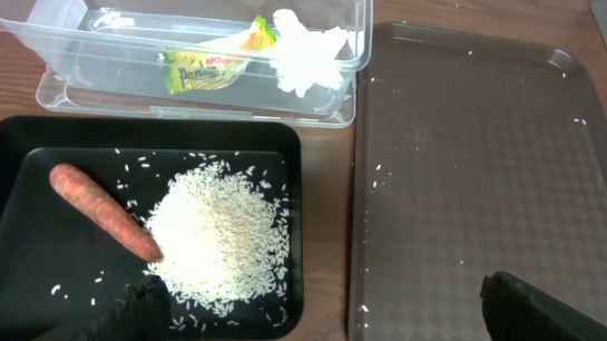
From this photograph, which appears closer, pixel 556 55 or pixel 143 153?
pixel 143 153

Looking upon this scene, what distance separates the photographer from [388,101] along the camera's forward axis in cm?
41.1

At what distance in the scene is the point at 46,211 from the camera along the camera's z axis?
0.333 metres

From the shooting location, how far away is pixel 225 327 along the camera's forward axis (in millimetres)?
298

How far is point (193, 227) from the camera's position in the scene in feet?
1.084

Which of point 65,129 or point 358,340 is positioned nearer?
point 358,340

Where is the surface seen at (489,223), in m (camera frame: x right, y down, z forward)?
(0.187, 0.053, 0.353)

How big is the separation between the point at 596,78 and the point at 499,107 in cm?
16.4

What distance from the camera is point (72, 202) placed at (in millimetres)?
317

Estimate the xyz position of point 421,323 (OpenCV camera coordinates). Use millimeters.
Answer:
(102, 132, 308)

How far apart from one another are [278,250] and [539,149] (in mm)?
314

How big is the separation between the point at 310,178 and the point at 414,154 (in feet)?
0.384

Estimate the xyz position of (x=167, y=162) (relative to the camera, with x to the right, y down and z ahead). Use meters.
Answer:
(-0.132, -0.008, 0.360)

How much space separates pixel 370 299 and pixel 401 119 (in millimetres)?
197

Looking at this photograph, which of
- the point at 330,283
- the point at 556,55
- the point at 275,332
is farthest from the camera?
the point at 556,55

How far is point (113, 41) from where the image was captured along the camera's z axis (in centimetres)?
30.7

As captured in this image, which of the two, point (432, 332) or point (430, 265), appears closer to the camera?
point (432, 332)

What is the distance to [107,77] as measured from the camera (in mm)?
366

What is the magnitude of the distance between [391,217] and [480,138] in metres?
0.149

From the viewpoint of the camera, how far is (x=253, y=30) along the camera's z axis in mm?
406

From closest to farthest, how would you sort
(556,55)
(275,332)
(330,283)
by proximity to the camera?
1. (275,332)
2. (330,283)
3. (556,55)

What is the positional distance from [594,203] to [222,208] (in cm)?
38.9

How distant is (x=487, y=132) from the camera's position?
40.2 cm
